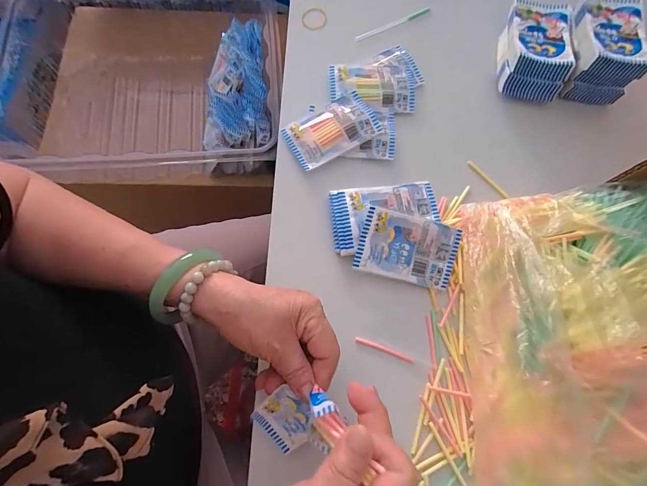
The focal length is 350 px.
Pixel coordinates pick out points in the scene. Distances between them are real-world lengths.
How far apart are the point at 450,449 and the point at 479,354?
0.09 m

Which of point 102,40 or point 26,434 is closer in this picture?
point 26,434

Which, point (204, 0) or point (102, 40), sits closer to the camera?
point (204, 0)

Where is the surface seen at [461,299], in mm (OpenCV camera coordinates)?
(145, 59, 381)

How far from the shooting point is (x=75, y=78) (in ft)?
2.22

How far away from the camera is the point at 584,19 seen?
16.51 inches

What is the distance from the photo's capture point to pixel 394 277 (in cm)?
37.4

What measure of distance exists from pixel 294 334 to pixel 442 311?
0.17 meters

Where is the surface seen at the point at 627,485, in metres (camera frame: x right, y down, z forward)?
(0.247, 0.197, 0.305)

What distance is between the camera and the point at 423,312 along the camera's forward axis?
1.228ft

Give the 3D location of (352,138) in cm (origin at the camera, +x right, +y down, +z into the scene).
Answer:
(3.3, -12.3, 40.9)

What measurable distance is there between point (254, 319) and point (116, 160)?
14.95 inches

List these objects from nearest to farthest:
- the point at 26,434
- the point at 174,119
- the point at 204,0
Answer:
the point at 26,434
the point at 204,0
the point at 174,119

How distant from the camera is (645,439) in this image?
0.985 feet

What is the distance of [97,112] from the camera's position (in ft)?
2.18

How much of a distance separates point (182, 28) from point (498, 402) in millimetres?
905

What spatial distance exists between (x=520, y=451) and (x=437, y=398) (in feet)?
0.26

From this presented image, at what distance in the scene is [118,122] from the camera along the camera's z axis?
0.68 m

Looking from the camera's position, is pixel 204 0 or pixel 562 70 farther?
pixel 204 0

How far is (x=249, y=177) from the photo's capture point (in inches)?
25.35

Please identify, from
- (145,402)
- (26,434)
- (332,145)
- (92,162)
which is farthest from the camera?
(92,162)

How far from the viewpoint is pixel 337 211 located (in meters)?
0.38

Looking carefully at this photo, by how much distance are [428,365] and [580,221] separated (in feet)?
0.70
